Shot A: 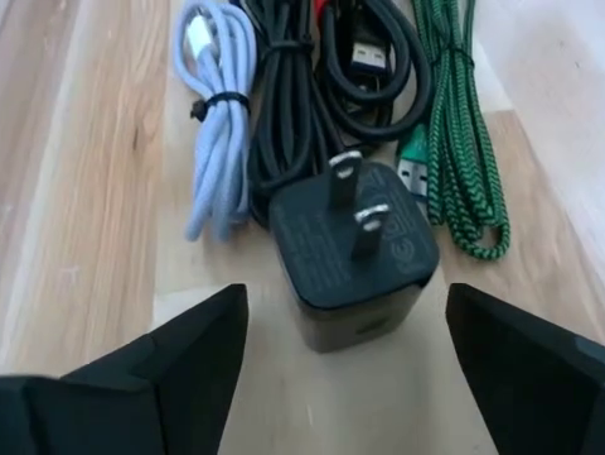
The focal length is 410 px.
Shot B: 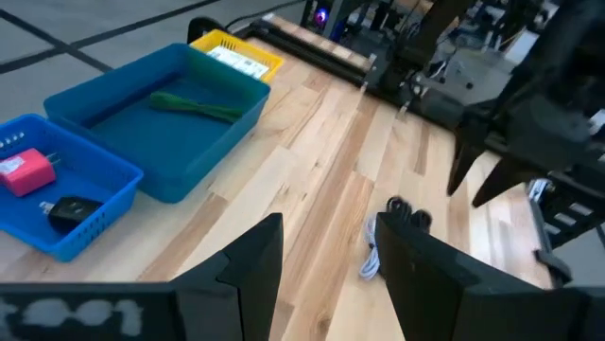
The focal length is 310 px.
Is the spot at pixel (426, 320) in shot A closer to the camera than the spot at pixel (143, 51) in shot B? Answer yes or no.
Yes
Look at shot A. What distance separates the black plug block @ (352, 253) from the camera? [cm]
About 8.7 cm
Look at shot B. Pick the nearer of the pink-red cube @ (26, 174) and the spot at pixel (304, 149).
The pink-red cube @ (26, 174)
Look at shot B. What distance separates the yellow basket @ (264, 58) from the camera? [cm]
About 61.0 cm
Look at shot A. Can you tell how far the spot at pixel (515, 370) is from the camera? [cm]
About 7.7 cm
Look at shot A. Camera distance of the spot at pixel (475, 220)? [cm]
About 12.8 cm
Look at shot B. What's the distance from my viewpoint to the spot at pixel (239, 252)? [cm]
About 7.4 cm
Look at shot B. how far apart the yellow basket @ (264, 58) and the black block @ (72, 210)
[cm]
About 43.5 cm
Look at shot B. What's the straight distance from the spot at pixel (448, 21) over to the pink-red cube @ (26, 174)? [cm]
About 68.3 cm
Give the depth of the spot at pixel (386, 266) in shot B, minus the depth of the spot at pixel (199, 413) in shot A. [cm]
2.1 cm
